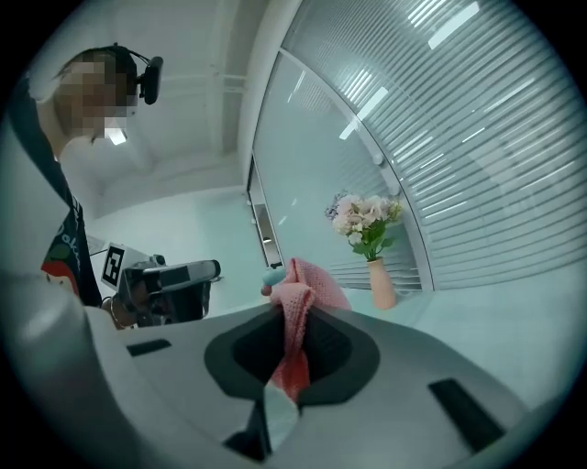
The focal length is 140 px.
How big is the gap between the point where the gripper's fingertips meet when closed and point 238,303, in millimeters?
2102

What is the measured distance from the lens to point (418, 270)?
0.291m

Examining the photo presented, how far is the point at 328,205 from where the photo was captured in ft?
1.943

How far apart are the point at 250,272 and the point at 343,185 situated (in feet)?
6.145

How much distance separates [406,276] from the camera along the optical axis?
33.9 centimetres

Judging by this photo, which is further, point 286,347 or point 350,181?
point 350,181

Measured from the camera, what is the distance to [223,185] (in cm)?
220.3

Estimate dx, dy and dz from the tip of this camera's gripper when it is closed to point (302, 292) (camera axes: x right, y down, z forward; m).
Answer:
(0.012, -0.011, -0.011)

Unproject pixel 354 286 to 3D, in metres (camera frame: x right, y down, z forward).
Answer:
(0.248, 0.220, 0.539)

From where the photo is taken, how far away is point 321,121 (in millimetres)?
489

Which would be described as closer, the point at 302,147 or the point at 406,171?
the point at 406,171

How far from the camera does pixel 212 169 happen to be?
221.6 centimetres

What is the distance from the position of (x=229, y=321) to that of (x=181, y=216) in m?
2.508

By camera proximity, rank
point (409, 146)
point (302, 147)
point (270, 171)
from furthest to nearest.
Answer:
1. point (270, 171)
2. point (302, 147)
3. point (409, 146)

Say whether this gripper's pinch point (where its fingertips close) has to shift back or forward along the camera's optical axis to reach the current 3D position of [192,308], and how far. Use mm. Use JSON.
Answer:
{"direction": "forward", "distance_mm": 56}

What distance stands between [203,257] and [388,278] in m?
2.182

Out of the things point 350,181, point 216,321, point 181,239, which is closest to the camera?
point 216,321

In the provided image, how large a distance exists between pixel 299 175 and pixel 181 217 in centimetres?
211.6

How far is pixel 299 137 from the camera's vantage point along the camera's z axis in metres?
0.659

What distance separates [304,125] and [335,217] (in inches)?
22.82

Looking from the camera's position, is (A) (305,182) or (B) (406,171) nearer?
(B) (406,171)

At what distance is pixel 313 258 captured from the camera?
0.812 metres

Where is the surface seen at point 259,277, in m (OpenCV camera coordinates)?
(-0.555, 0.649, 2.000)

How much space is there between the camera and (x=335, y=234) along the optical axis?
23.52 inches

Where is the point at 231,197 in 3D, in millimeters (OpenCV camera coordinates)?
(-1095, -630, 2189)

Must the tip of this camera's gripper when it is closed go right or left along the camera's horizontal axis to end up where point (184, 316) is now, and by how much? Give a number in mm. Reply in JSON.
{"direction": "left", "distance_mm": 158}

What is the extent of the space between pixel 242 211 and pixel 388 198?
86.21 inches
